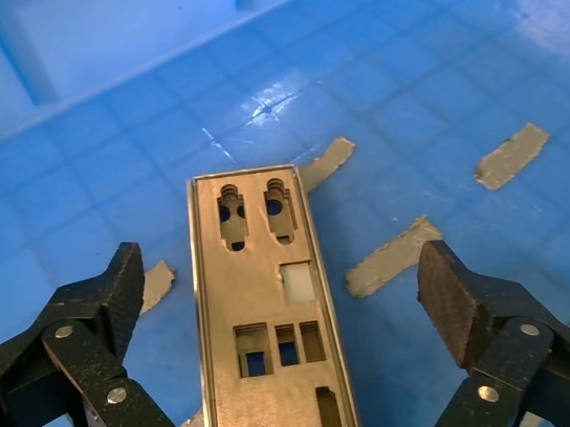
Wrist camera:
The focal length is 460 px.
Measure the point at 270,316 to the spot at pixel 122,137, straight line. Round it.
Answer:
16 cm
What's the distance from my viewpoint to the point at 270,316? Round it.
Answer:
20 cm
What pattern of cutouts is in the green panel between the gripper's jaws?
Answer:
The panel is tan, not green; its cutouts are slots and rectangles.
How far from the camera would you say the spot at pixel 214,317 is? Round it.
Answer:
20 cm
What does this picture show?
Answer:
A robot gripper's two dark jaws are on either side of a long tan panel with cutouts, which lies on a blue surface with scattered strips of tape-like material.
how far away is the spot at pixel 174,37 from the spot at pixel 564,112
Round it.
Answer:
25 cm
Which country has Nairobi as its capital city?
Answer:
Kenya
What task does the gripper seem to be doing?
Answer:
Reaching to grasp the panel with cutouts
